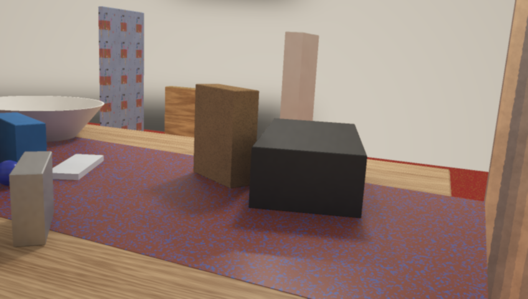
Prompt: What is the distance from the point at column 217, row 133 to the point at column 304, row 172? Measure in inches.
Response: 5 inches.

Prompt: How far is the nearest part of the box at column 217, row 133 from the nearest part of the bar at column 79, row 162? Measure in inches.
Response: 5 inches.

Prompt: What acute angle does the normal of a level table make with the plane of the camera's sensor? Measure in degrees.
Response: 12 degrees.

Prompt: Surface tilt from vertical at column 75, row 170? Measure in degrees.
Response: 89 degrees.

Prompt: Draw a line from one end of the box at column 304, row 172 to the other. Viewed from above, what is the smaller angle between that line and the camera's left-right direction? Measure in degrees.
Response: 83 degrees.

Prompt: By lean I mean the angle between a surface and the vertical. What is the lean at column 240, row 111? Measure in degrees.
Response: 0 degrees.

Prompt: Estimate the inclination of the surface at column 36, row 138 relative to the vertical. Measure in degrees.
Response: 0 degrees.

